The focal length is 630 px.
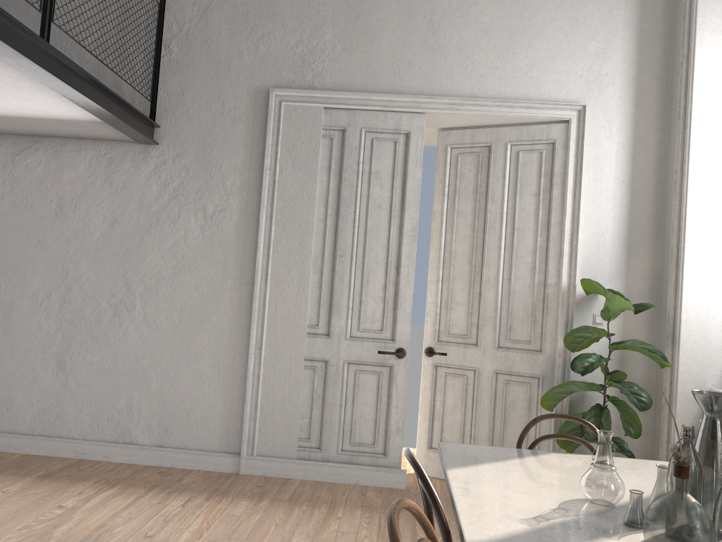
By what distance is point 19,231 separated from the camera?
16.1 feet

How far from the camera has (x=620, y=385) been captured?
13.2ft

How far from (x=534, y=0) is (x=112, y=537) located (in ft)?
15.0

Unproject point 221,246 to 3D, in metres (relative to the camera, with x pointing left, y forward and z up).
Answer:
(1.07, 4.80, 0.23)

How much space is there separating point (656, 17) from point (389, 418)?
3.59m

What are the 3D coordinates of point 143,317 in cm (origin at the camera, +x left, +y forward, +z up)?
(167, 481, -32)

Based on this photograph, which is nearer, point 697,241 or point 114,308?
point 697,241

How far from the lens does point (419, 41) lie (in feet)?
15.7

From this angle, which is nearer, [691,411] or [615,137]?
[691,411]

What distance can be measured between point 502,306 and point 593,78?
1835 millimetres

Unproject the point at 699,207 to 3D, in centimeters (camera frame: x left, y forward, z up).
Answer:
(-229, 423, 46)

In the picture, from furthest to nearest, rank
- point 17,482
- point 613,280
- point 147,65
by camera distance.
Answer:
1. point 147,65
2. point 613,280
3. point 17,482

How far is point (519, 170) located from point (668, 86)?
1218mm

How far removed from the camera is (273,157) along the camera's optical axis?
4801mm

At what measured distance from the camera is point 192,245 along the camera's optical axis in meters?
4.82

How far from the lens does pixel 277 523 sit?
12.2 feet

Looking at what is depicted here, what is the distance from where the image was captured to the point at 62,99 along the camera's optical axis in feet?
12.7

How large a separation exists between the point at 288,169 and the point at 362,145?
23.5 inches

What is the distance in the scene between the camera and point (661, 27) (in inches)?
184

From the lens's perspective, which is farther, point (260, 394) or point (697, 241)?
point (260, 394)

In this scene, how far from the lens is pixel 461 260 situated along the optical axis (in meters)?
5.01

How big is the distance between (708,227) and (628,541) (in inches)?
128

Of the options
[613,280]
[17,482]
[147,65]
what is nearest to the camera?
[17,482]
